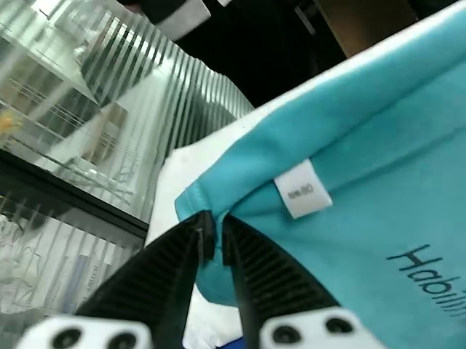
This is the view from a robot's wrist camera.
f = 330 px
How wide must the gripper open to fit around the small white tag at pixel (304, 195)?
0.016 m wide.
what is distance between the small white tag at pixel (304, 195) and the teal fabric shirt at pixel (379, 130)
About 0.038 m, straight-line.
